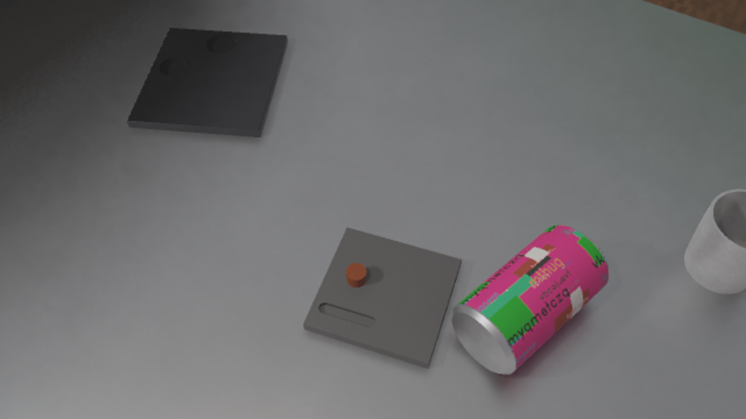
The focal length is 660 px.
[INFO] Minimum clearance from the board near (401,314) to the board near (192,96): 15.3 centimeters
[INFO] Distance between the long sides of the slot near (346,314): 1.0 centimeters
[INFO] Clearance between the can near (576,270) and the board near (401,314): 1.2 centimeters
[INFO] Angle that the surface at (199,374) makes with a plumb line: 90 degrees
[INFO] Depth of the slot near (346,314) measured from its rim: 0.4 centimeters
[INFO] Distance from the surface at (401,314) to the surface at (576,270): 14.5 centimeters
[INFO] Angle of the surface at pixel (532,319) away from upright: 53 degrees
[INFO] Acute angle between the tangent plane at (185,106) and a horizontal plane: 0 degrees
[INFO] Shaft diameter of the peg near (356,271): 1.7 centimeters
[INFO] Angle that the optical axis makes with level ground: 53 degrees
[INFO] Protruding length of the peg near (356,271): 1.2 centimeters
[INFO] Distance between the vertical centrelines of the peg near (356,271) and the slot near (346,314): 3.5 centimeters
